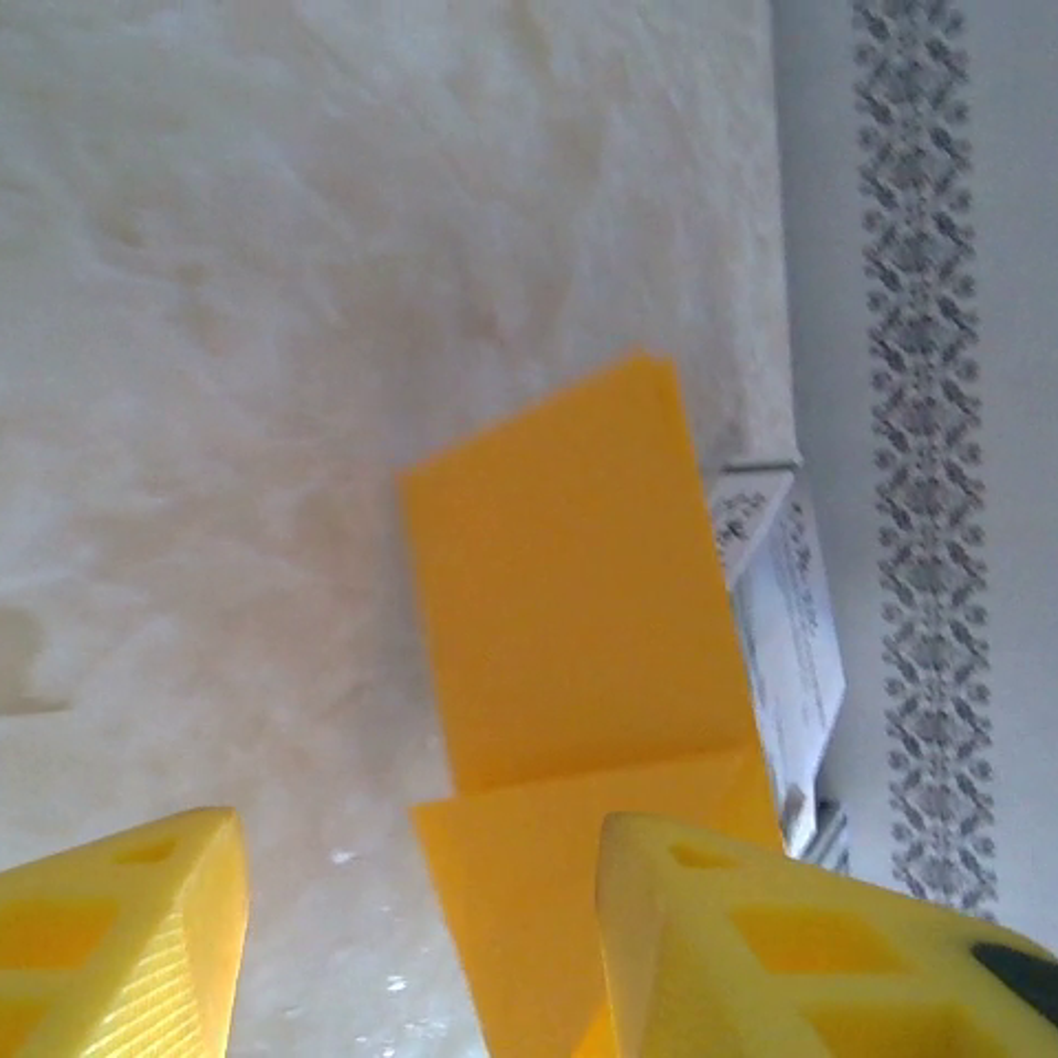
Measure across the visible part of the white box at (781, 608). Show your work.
Actual size ≈ 18.7 cm
Endpoints: (753, 467), (815, 779)
Apparent size = √((815 - 753)² + (779 - 467)²) = 318 px
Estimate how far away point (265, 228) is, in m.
0.242
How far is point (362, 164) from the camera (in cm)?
27.3
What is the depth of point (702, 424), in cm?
48.8
